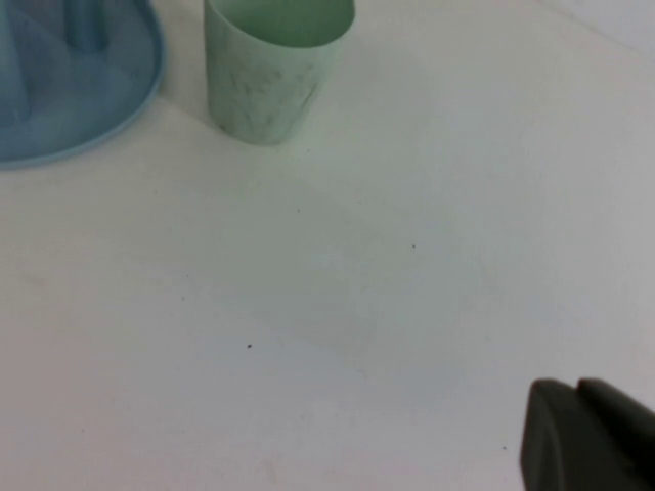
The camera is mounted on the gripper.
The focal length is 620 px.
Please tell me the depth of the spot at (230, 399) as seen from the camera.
29.1 centimeters
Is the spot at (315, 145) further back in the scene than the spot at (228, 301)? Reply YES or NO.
YES
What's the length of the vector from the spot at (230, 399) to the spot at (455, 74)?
29.5 centimeters
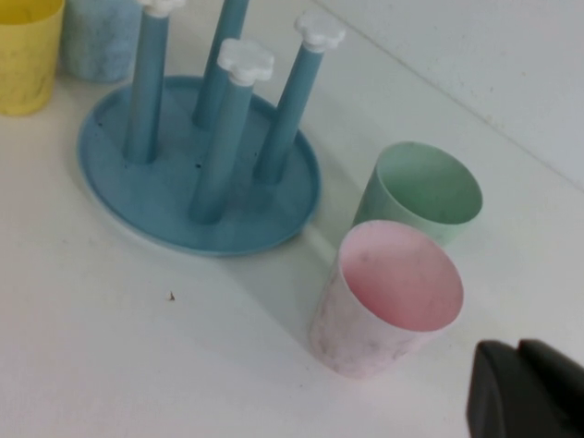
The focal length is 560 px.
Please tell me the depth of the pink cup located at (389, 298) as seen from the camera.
37.7 centimeters
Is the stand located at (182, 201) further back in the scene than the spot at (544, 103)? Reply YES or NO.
NO
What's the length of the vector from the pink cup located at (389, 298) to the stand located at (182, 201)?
16.5 centimeters
